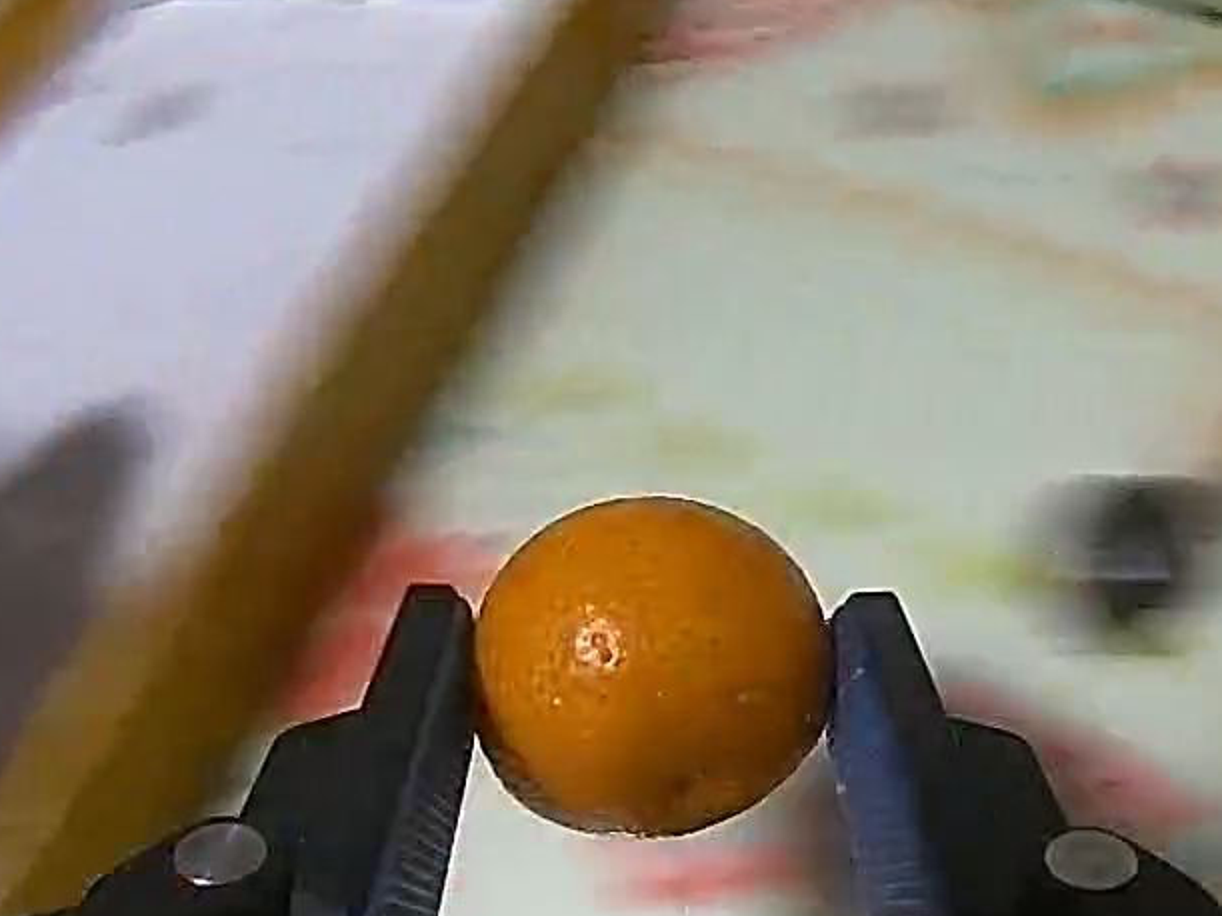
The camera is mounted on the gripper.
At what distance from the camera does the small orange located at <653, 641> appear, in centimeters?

10.8 centimeters

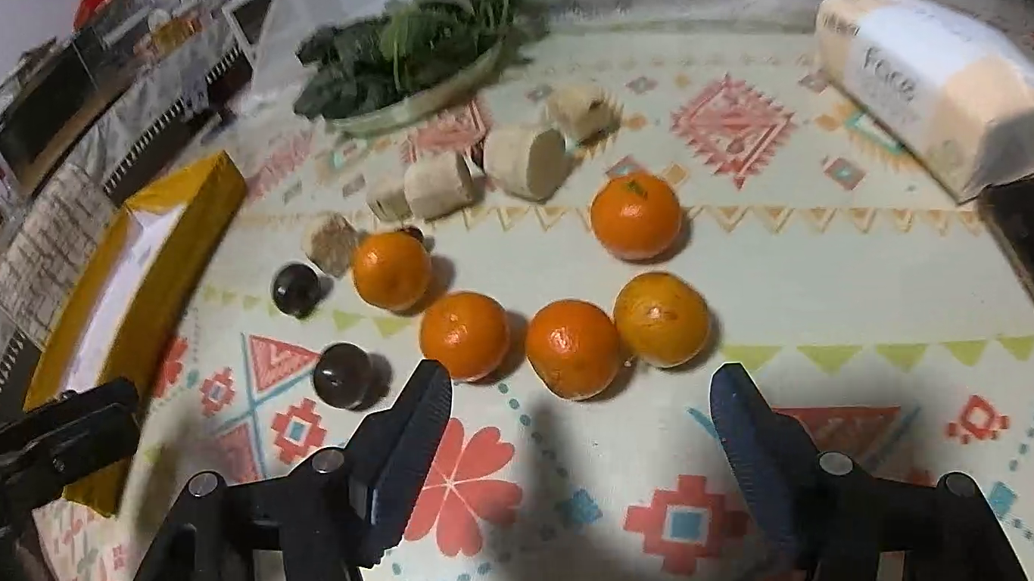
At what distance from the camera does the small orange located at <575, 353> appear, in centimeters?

13.8 centimeters

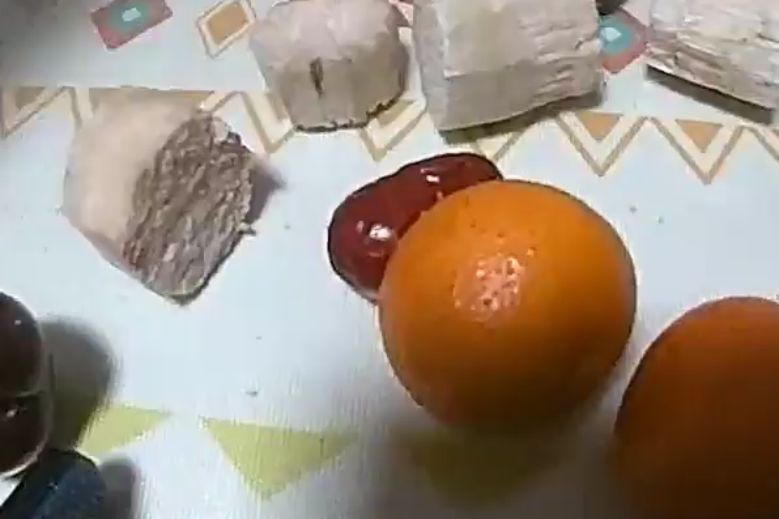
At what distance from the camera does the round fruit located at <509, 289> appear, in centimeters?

9.5 centimeters

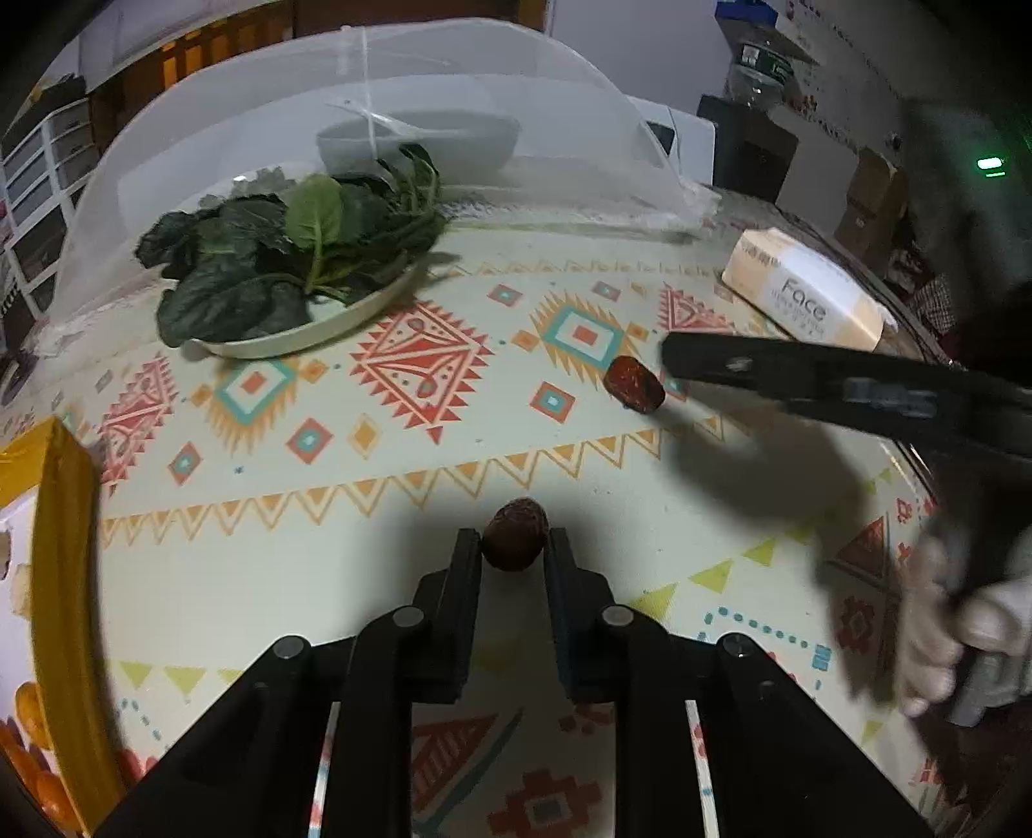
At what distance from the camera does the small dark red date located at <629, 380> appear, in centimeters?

17.4 centimeters

